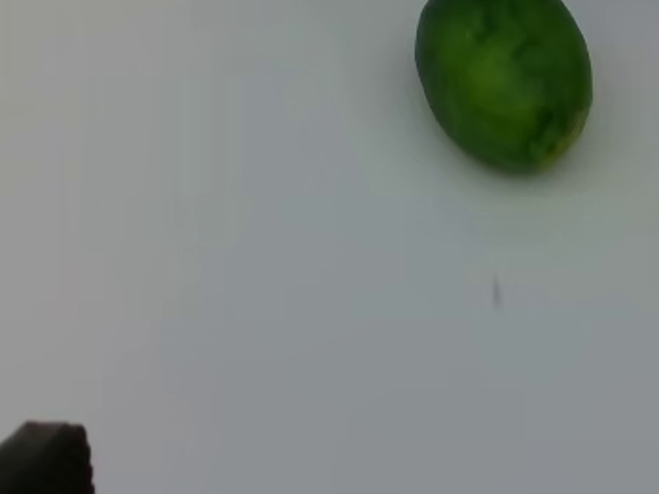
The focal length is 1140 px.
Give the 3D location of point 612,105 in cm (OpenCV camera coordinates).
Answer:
(11.7, -5.8, 46.5)

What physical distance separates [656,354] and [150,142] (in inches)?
8.40

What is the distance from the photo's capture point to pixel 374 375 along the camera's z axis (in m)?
0.40

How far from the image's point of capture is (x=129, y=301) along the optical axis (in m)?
0.43

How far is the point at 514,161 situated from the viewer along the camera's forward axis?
42.5 centimetres

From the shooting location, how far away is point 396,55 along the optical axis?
487 millimetres

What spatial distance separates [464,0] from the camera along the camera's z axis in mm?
430

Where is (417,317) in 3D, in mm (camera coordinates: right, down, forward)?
(32, 25, 416)

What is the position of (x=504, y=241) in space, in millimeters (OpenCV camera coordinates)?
(66, -2, 432)

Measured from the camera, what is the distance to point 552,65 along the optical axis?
1.355 ft

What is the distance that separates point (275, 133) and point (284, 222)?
44 millimetres

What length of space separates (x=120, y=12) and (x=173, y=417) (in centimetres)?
19.8

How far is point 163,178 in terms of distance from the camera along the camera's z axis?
17.98 inches

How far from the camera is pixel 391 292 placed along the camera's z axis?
1.386 feet

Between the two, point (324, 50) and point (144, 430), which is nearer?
point (144, 430)

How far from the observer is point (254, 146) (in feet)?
1.52

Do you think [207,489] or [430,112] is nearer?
[207,489]

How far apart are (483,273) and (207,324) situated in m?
0.10

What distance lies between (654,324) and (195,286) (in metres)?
0.17

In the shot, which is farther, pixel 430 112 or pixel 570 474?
pixel 430 112

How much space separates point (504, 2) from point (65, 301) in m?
0.20
